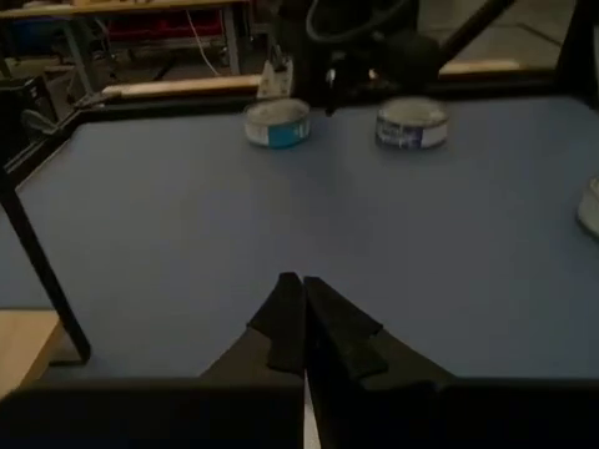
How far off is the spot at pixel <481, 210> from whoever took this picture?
38.2 cm.
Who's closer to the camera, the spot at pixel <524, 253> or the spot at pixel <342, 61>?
The spot at pixel <524, 253>.
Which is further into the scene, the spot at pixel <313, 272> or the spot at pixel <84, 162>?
The spot at pixel <84, 162>.
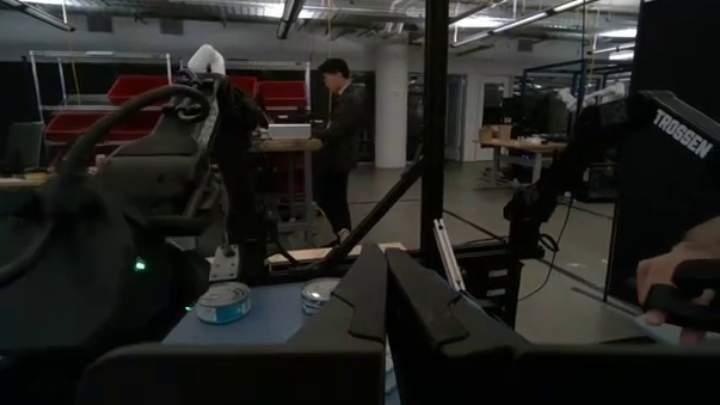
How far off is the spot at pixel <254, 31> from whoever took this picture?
490.1 cm.
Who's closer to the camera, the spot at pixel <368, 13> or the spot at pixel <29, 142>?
The spot at pixel <29, 142>.
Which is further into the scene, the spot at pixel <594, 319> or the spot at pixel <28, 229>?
The spot at pixel <594, 319>.
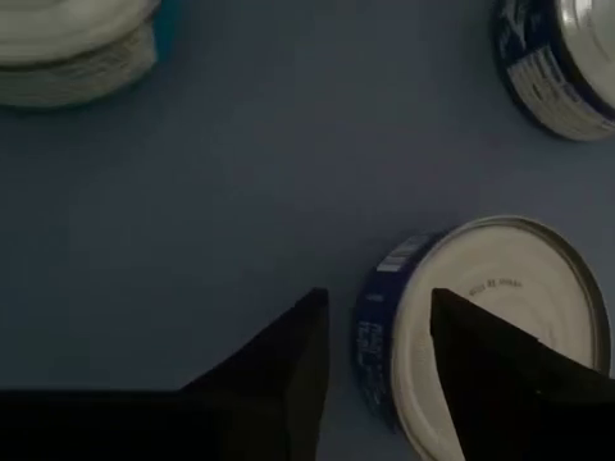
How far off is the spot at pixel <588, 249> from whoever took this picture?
17.9 cm.
